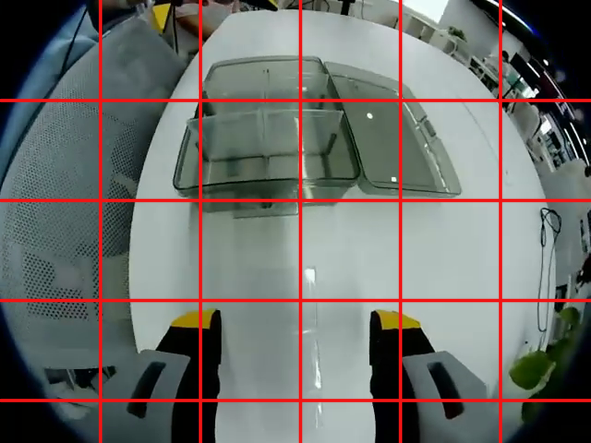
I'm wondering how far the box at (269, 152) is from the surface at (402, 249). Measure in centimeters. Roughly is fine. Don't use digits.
Fourteen centimetres.
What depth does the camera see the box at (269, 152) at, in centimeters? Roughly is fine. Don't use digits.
Sixteen centimetres.
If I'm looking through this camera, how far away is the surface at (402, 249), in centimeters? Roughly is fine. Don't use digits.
Fifteen centimetres.
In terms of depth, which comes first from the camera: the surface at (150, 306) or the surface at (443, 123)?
The surface at (150, 306).
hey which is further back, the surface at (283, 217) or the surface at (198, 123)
The surface at (283, 217).
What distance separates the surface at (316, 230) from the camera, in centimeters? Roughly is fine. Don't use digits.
Fifteen centimetres.
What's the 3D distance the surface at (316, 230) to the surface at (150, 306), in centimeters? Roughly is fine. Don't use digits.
Sixteen centimetres.
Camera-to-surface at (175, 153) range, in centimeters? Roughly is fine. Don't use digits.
Sixteen centimetres.
